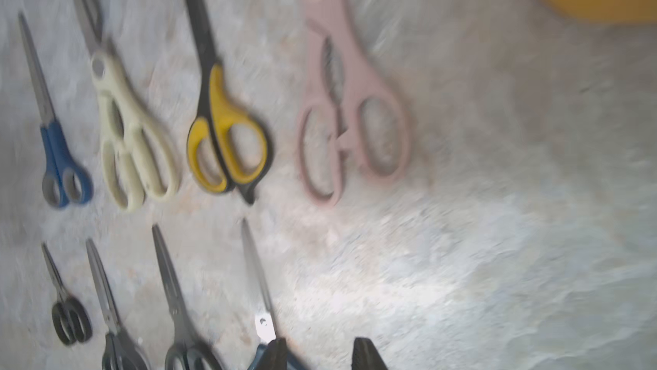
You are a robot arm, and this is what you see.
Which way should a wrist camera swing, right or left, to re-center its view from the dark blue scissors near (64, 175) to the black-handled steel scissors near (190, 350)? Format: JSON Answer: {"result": "right"}
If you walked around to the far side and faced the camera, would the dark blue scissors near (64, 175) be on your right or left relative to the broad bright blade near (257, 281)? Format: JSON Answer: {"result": "right"}
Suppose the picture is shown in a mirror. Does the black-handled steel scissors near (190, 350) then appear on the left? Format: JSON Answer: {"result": "no"}
